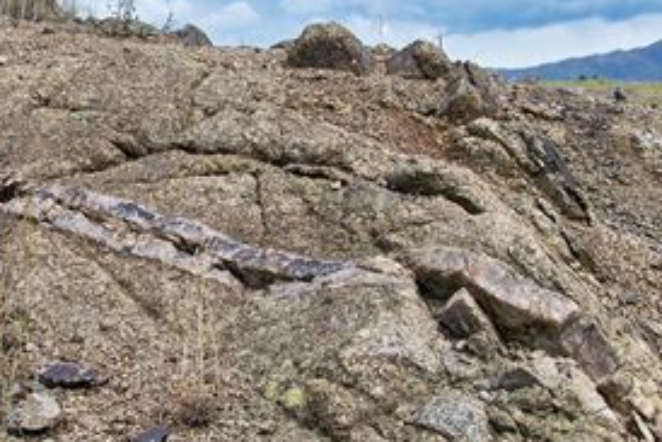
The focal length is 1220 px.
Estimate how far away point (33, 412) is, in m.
4.84
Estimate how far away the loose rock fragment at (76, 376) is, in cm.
507.4
